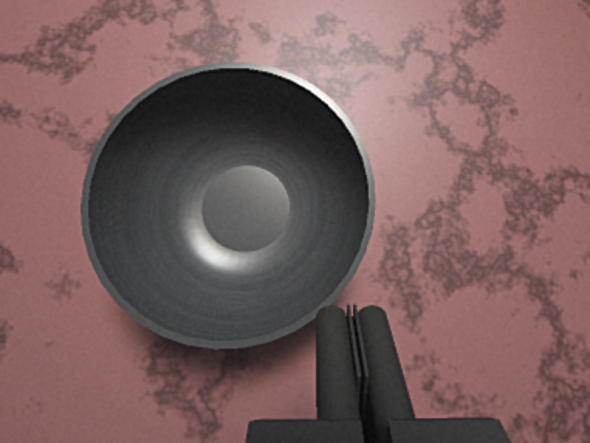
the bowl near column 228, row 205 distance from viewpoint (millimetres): 196
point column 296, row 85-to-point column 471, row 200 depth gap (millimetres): 42
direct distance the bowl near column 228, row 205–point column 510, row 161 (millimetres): 176
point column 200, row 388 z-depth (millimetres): 191
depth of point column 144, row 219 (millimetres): 179
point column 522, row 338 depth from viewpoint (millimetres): 193
